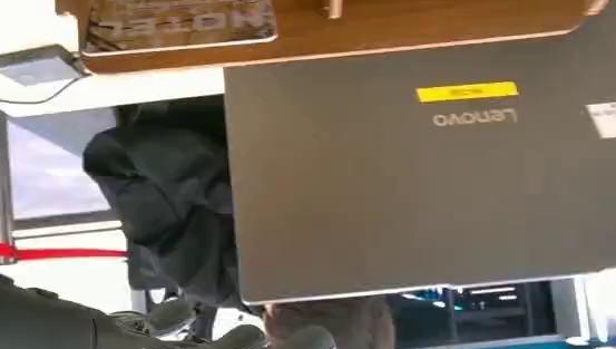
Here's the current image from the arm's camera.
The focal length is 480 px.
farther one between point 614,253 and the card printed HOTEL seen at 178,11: point 614,253
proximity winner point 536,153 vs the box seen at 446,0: box seen at 446,0
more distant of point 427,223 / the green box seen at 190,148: not in the image
